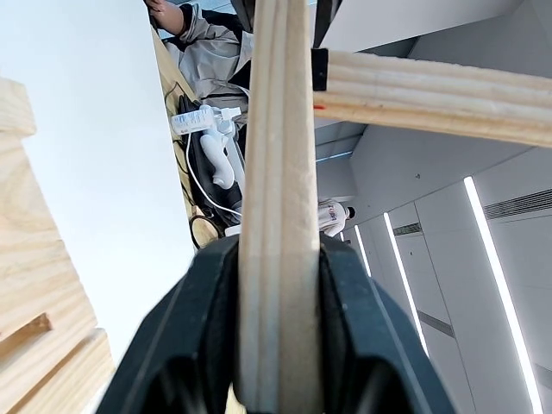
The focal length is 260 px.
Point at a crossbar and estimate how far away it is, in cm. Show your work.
Position in the image: (276, 216)
Edge pixels: (243, 208), (317, 206)
Size in pixels = √((317 − 243)² + (208 − 206)²) = 74 px
Actual size ≈ 2.3 cm
Distance = focal length × actual size / size in pixels = 260 × 2.3 / 74 = 8.1 cm
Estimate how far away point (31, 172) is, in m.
0.17
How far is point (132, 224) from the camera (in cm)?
30.2
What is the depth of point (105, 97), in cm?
31.0
